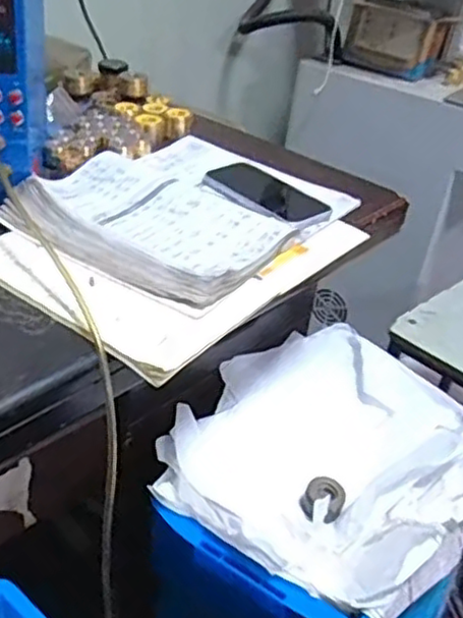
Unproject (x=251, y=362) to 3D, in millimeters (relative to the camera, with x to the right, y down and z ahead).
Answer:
(24, 65, 836)

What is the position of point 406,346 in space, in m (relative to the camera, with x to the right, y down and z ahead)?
(0.288, 0.063, 1.162)

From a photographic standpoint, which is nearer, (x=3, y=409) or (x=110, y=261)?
(x=3, y=409)

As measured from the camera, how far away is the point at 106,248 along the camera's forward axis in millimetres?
654

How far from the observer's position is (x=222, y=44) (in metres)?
1.43

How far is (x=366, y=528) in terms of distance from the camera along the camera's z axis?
701mm

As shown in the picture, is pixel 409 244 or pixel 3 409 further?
pixel 409 244

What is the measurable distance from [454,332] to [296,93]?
2.050 feet

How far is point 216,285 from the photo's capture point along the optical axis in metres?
0.61

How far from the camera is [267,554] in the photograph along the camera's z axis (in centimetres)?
62.1

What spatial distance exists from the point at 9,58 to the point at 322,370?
0.50 m

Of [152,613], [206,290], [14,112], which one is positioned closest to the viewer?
[206,290]

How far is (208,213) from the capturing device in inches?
28.06

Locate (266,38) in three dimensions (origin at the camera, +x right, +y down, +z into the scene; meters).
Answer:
(0.071, -0.566, 1.447)

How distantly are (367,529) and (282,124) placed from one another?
3.382 ft

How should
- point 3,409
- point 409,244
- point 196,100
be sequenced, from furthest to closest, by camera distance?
point 409,244 → point 196,100 → point 3,409

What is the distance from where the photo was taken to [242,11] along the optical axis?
4.604 ft

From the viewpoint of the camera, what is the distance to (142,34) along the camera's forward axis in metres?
1.24

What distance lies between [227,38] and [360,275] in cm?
59.6

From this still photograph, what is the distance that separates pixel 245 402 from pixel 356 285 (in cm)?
88.2

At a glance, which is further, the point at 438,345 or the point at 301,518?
the point at 438,345

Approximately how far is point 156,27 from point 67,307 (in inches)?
33.76

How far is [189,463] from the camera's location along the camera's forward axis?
66.5cm
